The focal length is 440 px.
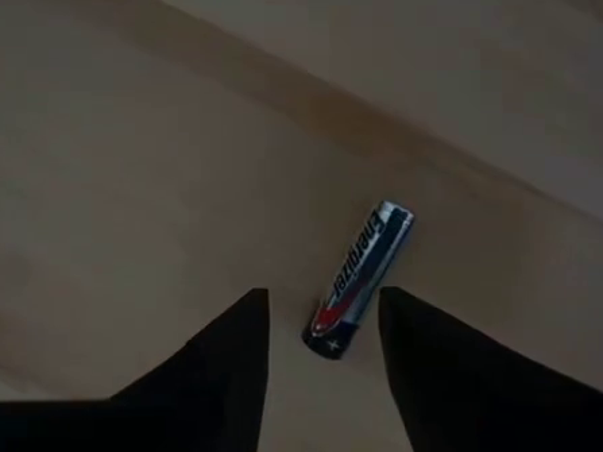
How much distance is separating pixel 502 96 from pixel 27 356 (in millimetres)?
175

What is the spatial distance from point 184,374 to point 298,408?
90 millimetres

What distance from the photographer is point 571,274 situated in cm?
12.6

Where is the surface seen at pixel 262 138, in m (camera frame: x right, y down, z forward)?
(-0.012, -0.026, 0.129)

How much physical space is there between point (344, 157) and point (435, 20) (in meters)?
0.04

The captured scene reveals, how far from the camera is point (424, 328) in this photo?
0.264 feet

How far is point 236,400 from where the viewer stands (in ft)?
0.21

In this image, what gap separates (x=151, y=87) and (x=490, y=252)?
111mm

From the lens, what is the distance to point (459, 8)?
118 mm

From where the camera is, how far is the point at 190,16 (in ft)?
0.41

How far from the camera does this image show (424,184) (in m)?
0.13

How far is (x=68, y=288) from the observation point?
144 mm

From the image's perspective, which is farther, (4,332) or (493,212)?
(4,332)

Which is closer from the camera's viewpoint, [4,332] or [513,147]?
[513,147]

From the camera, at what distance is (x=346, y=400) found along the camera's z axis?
14.0cm

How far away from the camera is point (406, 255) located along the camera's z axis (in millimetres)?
130

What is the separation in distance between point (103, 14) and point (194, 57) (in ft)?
0.10

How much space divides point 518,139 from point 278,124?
6.7 cm

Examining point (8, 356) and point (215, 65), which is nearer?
point (215, 65)

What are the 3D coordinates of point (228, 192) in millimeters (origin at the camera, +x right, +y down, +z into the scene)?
(-22, -10, 133)

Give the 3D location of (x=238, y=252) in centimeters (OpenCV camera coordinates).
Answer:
(-2.0, 0.8, 13.6)
